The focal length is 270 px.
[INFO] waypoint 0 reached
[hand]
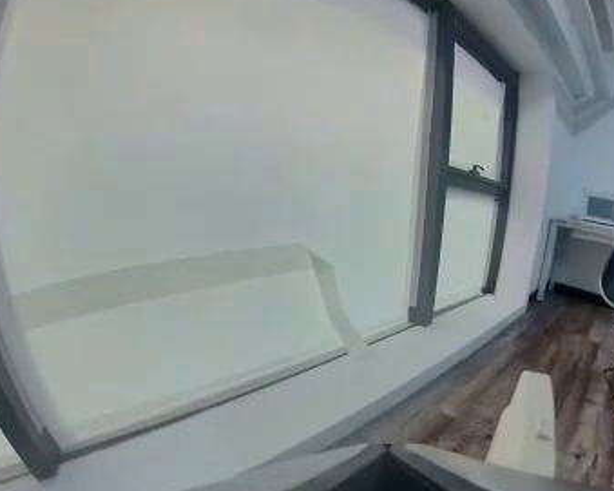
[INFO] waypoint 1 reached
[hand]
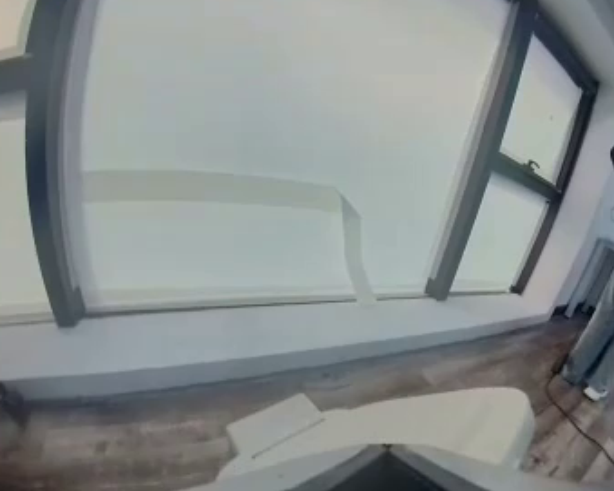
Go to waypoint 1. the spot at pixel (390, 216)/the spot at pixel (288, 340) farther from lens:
the spot at pixel (390, 216)
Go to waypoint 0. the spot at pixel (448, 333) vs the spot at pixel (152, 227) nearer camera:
the spot at pixel (152, 227)
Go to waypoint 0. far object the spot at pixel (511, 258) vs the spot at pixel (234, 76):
the spot at pixel (511, 258)
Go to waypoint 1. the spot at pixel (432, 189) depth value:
1.22 m
